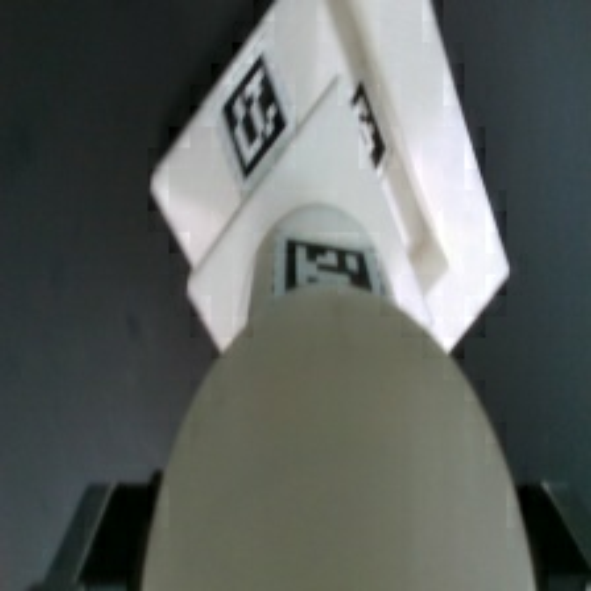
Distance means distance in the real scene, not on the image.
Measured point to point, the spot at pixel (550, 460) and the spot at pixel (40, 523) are 27.2 cm apart.
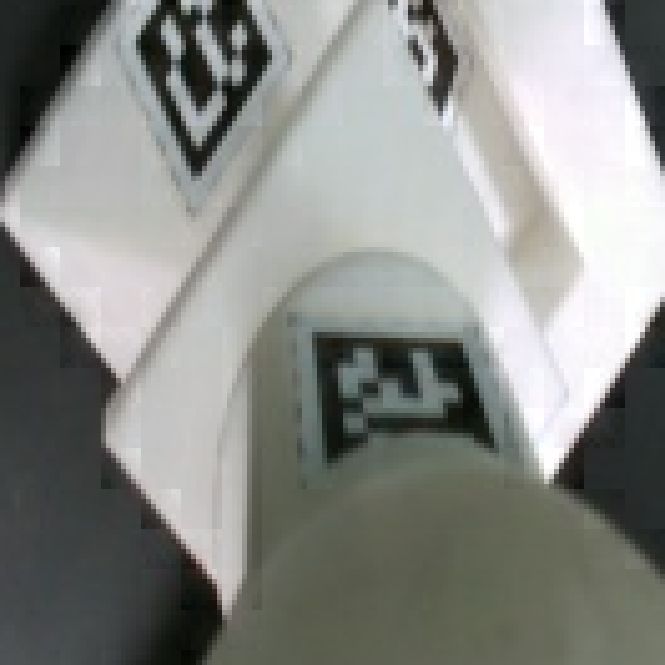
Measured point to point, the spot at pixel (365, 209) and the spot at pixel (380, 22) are 1.6 cm apart.
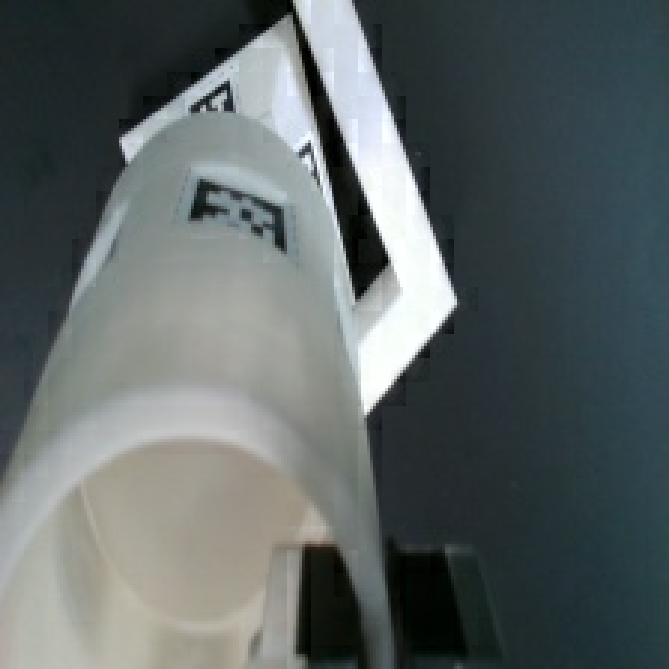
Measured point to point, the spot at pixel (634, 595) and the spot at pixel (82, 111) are 37.1 cm apart.
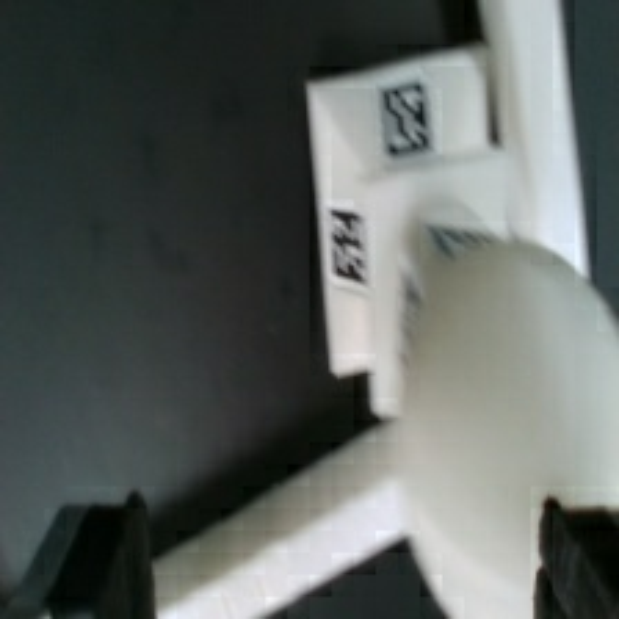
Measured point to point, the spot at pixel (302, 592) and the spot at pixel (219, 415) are 8.7 cm apart.
